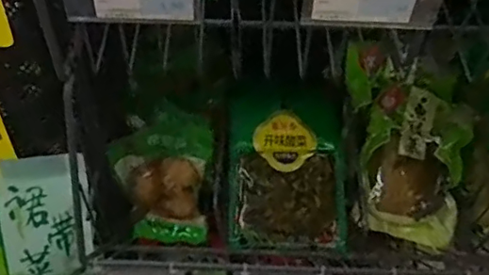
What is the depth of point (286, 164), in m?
0.713
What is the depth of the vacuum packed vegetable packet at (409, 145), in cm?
74.6
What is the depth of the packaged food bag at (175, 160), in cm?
71.3
